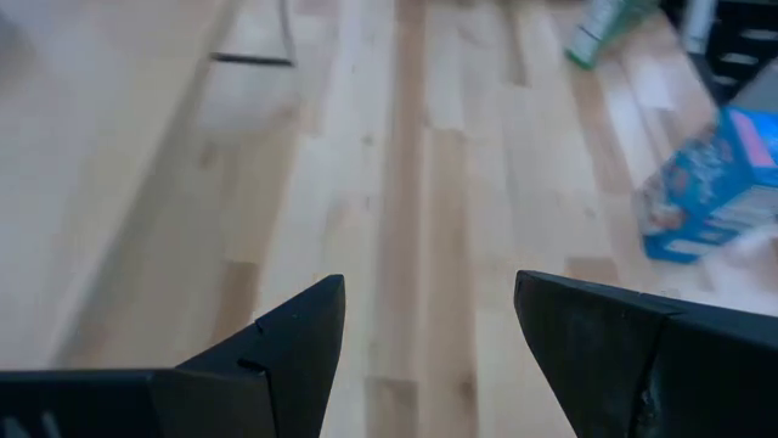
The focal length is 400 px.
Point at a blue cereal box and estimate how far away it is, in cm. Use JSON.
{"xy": [709, 196], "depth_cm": 30.1}
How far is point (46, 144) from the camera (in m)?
0.197
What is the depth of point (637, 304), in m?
0.068
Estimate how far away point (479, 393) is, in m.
0.290
